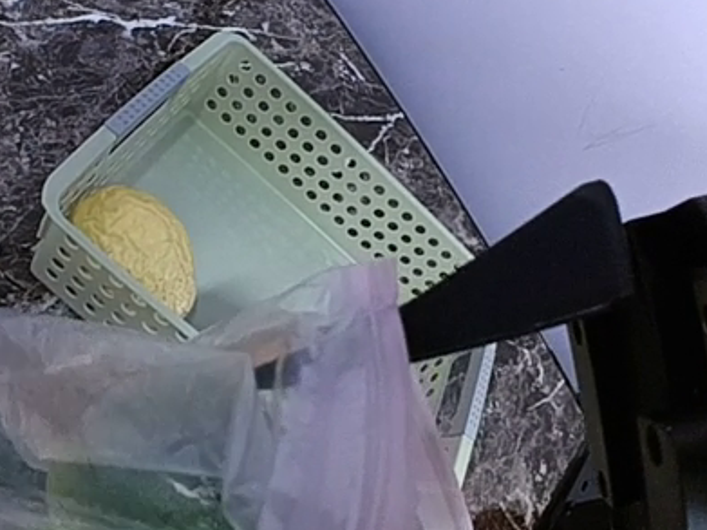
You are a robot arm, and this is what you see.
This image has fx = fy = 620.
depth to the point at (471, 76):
680 millimeters
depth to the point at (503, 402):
573 millimeters
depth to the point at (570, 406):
647 millimeters
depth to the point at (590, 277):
95 millimeters
